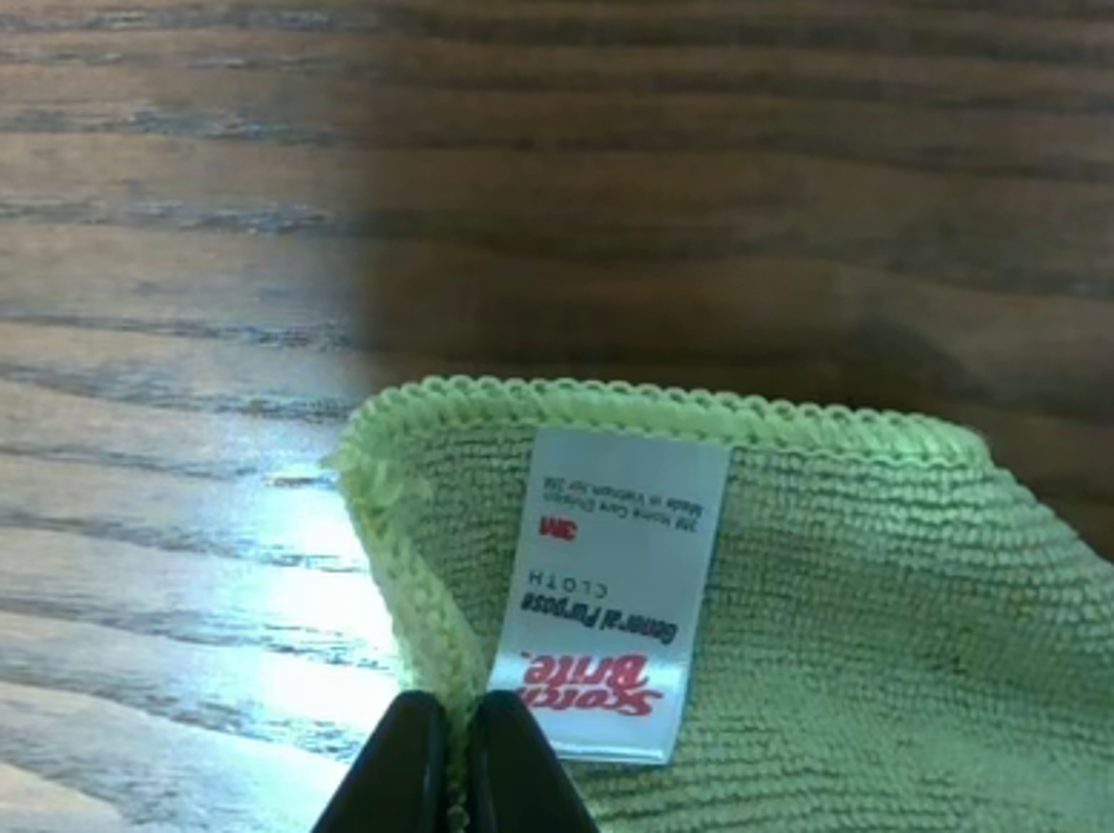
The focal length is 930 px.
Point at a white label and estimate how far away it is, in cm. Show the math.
Location: (617, 593)
Edges: (515, 578), (701, 611)
Apparent span = √((701 - 515)² + (611 - 578)²) = 189 px
Physical span ≈ 2.2 cm
Distance = focal length · physical span / apparent span = 930 · 2.2 / 189 = 10.8 cm
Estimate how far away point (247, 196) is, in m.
0.104
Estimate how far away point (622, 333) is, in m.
0.103
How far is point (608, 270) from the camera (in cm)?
10.2
